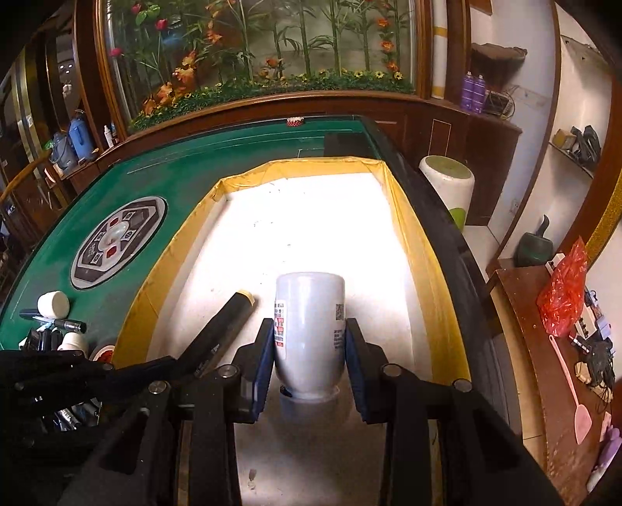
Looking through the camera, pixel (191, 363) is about 5 in away.
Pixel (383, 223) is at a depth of 8 in.
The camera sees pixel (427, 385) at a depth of 3 in.
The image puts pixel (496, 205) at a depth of 45 in.
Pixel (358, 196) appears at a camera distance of 9 in.
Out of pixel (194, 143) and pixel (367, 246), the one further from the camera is pixel (194, 143).
